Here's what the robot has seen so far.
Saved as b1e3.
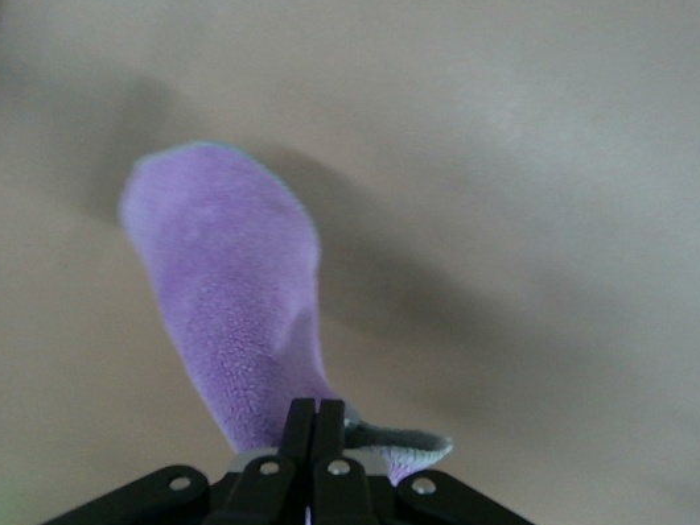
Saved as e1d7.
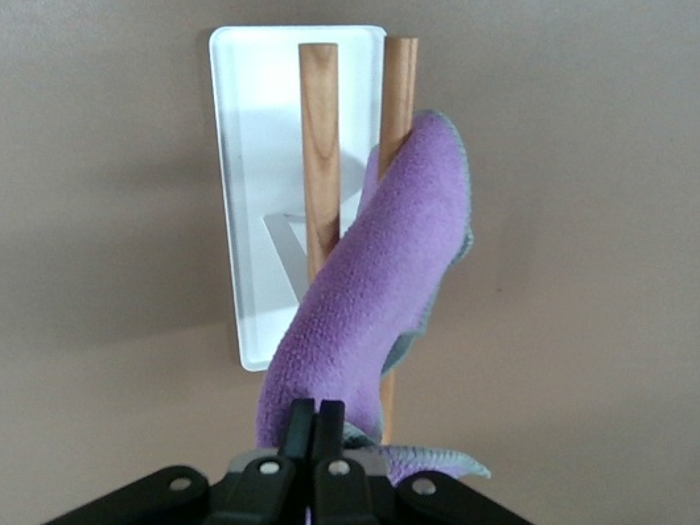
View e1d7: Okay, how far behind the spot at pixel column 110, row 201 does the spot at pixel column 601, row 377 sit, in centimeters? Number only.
20.6

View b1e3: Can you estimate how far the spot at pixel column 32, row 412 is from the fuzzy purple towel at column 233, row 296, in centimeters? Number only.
41.8

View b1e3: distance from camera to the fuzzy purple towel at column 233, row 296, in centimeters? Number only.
17.3

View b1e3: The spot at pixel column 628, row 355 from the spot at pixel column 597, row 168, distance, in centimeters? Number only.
21.9

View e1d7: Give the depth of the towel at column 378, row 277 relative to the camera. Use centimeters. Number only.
18.5

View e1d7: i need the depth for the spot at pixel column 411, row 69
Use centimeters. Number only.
22.1

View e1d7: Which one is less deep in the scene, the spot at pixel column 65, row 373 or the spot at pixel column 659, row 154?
spot at pixel column 65, row 373

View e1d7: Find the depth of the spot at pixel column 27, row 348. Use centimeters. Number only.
34.1

